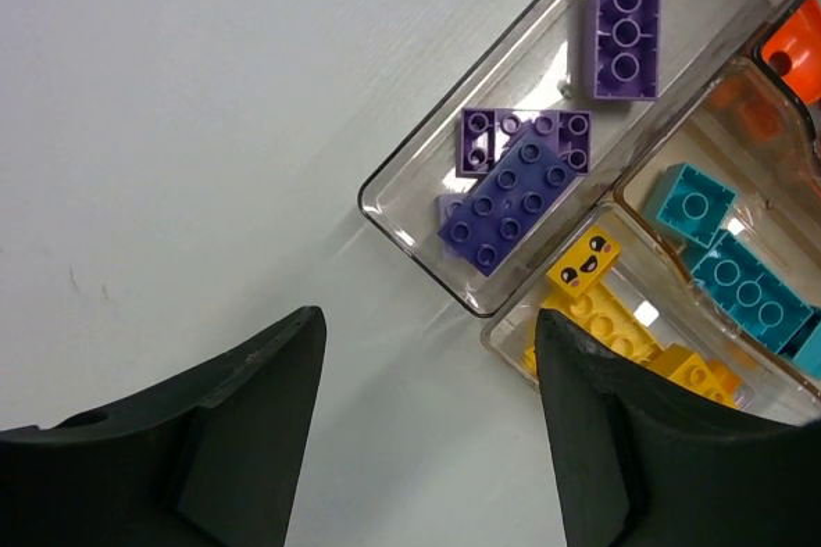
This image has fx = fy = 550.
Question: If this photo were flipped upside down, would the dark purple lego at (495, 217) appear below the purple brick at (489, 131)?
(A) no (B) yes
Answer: A

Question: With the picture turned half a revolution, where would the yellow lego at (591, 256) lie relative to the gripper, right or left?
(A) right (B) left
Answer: B

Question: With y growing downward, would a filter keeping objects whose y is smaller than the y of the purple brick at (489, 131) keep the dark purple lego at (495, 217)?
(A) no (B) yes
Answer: A

